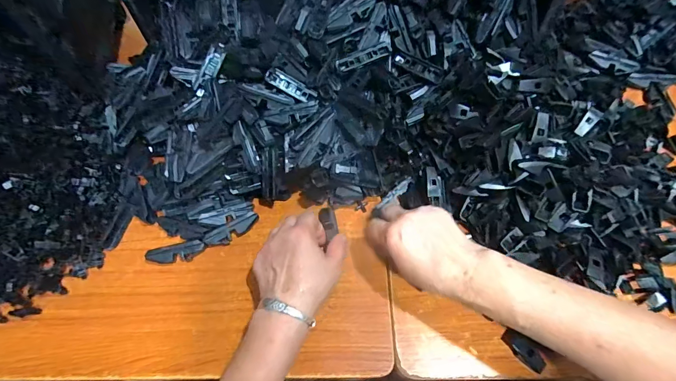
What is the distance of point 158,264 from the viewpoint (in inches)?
17.56

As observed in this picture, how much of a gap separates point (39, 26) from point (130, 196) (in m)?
0.277

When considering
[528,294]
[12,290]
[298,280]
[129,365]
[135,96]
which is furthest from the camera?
[135,96]

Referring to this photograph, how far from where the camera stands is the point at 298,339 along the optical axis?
0.319 meters

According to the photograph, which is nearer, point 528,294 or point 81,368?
point 528,294

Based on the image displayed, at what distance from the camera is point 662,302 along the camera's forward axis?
0.373 metres

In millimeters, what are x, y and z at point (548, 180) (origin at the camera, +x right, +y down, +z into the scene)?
(244, -11, 402)

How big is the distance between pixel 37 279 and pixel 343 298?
389 millimetres

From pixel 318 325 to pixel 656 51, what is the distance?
0.701 metres

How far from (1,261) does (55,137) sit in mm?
178

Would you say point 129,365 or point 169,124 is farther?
point 169,124

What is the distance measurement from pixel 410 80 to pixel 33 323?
57.1cm

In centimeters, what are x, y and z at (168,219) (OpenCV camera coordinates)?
(-23.1, 3.9, 46.9)

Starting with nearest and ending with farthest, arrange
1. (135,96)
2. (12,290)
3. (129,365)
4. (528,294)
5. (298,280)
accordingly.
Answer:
(528,294) < (298,280) < (129,365) < (12,290) < (135,96)

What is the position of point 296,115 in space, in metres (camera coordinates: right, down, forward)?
(-0.053, -0.096, 0.442)

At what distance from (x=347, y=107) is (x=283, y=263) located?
0.749 ft

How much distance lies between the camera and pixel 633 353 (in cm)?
24.5

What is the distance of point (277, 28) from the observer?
0.456 metres

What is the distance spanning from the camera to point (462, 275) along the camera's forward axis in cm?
31.1

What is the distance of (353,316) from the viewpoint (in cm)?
39.3

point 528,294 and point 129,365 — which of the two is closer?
point 528,294

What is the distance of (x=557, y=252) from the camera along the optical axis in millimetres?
391

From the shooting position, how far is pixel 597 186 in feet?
1.326
